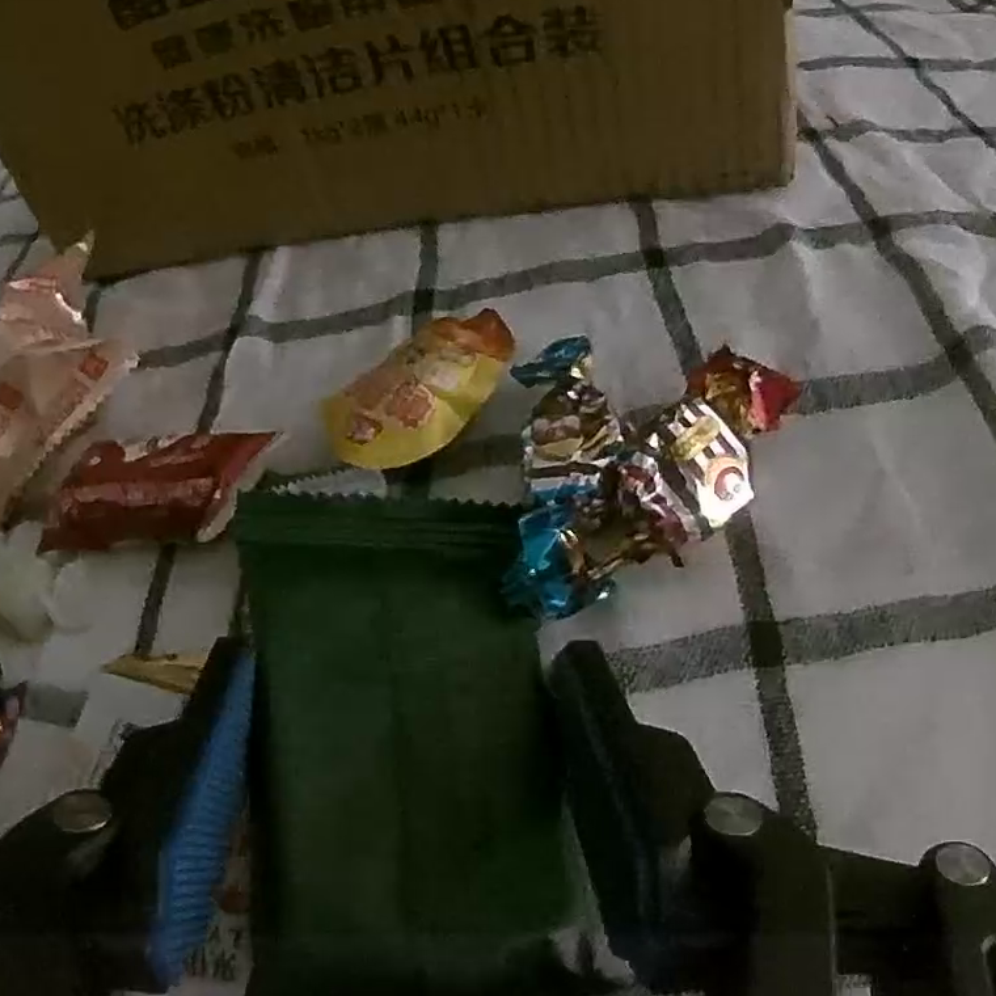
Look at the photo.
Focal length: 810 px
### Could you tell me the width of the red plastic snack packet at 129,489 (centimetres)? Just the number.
2

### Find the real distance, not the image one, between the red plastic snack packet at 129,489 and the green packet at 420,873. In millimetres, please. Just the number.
102

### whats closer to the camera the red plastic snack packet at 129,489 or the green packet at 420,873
green packet

